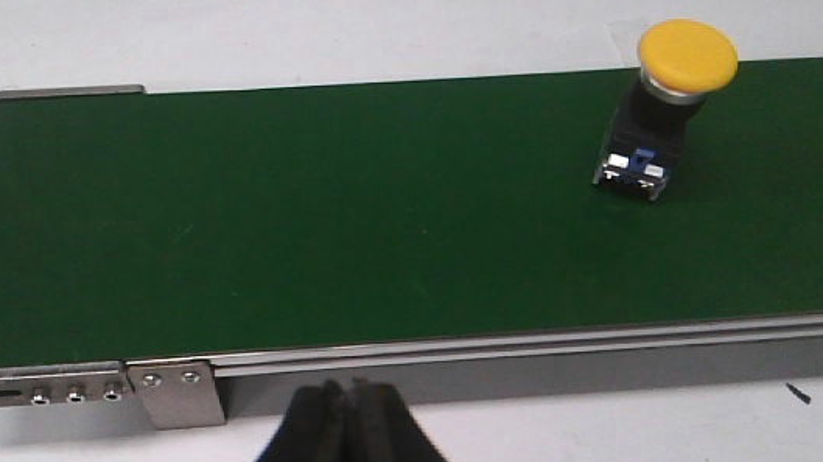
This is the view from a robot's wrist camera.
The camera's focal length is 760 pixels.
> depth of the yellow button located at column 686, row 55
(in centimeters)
31.5 centimeters
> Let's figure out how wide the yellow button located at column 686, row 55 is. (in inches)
1.5 inches
